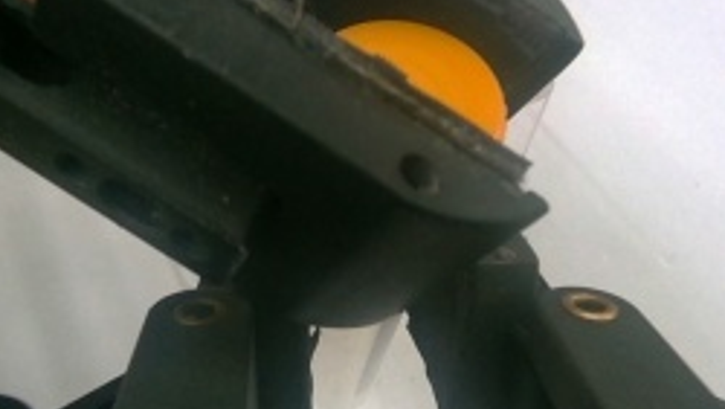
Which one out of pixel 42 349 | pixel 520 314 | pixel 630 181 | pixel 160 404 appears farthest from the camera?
pixel 630 181

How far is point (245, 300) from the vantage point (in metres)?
0.087

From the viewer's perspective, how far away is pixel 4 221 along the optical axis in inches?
8.22

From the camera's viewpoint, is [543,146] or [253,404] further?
[543,146]

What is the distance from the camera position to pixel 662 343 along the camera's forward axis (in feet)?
0.262

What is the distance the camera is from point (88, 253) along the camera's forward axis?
0.670 ft

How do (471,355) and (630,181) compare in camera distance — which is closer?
(471,355)

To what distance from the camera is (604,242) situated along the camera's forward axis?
0.216 metres

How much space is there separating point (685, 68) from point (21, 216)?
0.257m

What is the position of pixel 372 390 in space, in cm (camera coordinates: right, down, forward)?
(0.3, 5.5, 18.6)

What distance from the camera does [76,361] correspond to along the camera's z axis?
185 millimetres

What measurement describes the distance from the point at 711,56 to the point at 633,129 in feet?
0.177

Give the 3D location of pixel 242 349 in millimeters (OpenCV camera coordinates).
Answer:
(-15, 18, 77)

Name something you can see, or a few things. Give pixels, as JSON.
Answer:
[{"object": "cap", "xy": [445, 71]}]

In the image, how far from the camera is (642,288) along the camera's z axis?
0.207m

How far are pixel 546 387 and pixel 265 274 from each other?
0.126ft

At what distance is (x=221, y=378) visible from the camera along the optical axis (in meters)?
0.072
